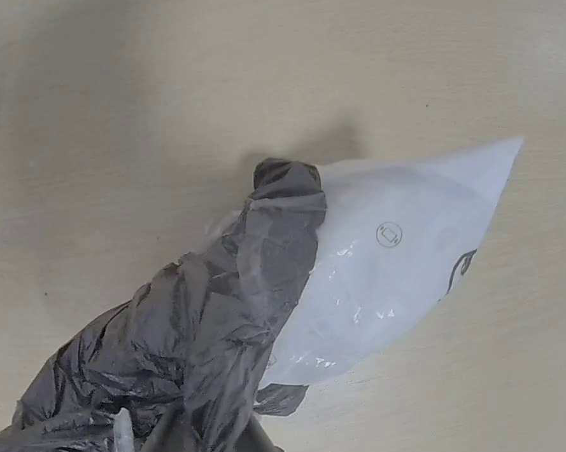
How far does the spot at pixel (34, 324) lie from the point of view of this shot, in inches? approx. 5.9 in
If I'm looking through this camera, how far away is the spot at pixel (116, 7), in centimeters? approx. 16.1 cm
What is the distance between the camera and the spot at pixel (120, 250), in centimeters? approx. 16.0 cm
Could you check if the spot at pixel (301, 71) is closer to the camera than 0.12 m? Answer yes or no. no
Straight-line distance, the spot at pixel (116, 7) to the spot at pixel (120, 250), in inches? approx. 5.9 in
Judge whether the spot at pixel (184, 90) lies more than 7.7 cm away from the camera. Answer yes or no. yes
